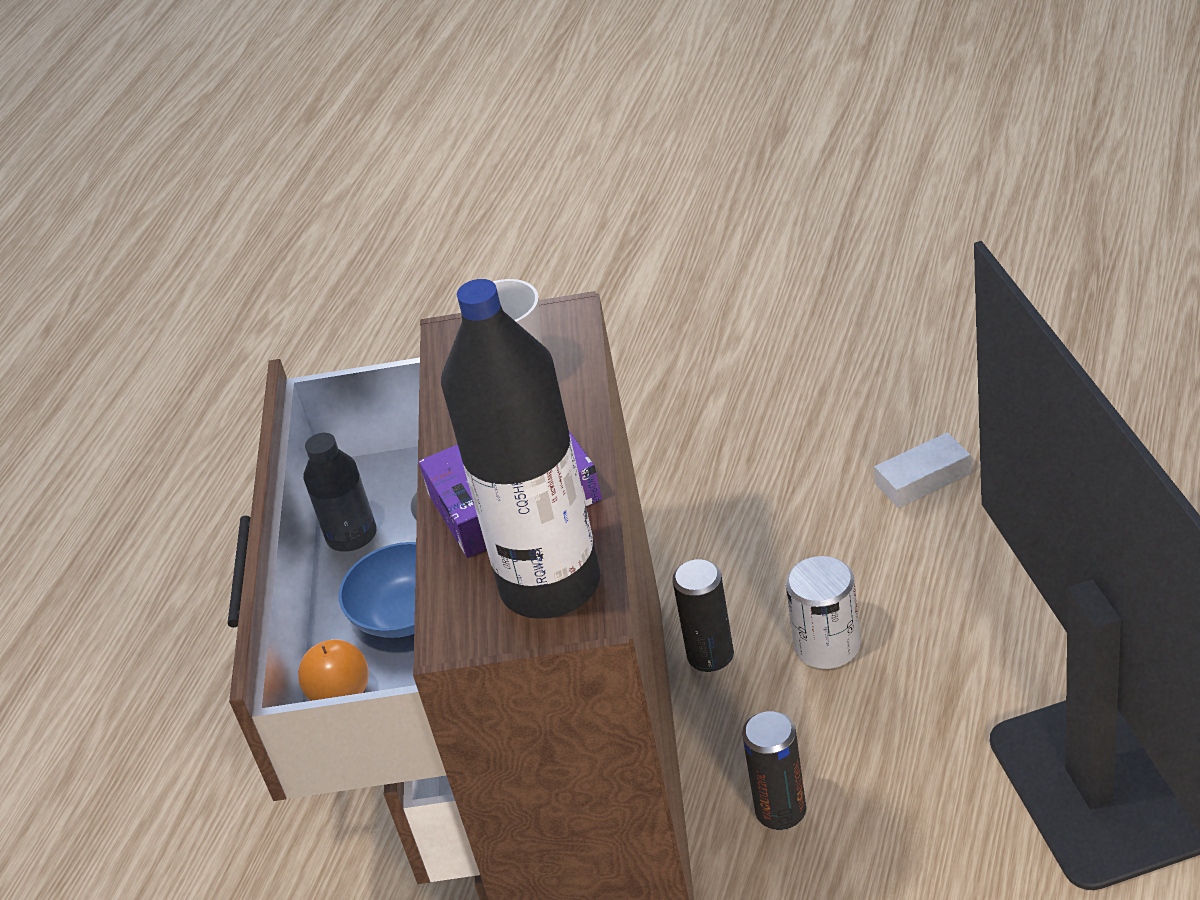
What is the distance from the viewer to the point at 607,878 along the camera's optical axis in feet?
5.719

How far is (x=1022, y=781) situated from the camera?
1913mm

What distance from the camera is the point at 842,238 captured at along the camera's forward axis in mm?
2653

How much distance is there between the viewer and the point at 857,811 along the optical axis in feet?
6.330

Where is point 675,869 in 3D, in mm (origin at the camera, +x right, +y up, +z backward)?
(70, -388, -1740)

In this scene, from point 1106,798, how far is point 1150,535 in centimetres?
40.7

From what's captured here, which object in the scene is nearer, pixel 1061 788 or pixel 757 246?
pixel 1061 788

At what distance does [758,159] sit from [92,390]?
103.3cm

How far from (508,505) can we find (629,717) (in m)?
0.236

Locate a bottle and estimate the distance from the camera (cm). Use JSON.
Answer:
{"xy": [518, 459], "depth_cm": 144.8}

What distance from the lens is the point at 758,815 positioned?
6.318 ft

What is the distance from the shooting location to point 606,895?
176.1cm

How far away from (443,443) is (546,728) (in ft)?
1.001

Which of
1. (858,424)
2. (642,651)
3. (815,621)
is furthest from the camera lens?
(858,424)

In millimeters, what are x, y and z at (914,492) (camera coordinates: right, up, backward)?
(374, -51, -2238)

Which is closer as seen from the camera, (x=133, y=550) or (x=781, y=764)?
(x=781, y=764)

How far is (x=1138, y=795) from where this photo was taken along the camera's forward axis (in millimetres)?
1879

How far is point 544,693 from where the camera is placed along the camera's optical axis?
61.70 inches

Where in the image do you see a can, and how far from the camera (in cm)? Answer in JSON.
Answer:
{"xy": [823, 612], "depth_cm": 200.9}
